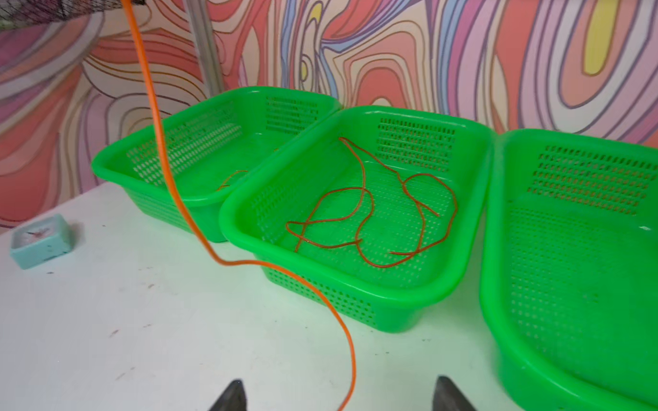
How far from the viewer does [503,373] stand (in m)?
0.266

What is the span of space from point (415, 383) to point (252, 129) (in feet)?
1.936

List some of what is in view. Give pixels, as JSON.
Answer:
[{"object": "orange cable", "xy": [152, 89]}, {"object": "dark red-brown cable", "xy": [360, 203]}]

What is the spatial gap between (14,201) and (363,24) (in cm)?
67.3

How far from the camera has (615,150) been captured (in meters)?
0.416

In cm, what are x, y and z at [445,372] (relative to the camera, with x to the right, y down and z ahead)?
(11.1, 14.9, 30.1)

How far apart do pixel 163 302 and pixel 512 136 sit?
0.496 m

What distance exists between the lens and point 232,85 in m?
0.813

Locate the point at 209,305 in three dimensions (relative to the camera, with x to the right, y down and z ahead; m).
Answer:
(-0.140, 0.111, 0.381)

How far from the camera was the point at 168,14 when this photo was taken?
2.303 feet

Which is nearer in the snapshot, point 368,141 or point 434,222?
point 434,222

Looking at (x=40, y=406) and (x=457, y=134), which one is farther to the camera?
(x=457, y=134)

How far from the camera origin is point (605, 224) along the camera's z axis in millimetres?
434

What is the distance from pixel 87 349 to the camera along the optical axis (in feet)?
1.137

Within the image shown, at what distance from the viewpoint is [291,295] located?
38.5 cm

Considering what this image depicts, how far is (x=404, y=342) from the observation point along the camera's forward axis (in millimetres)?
327

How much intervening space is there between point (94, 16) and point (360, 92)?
19.66 inches

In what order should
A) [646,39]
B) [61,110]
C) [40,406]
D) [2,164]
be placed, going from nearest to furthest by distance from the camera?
1. [40,406]
2. [646,39]
3. [2,164]
4. [61,110]
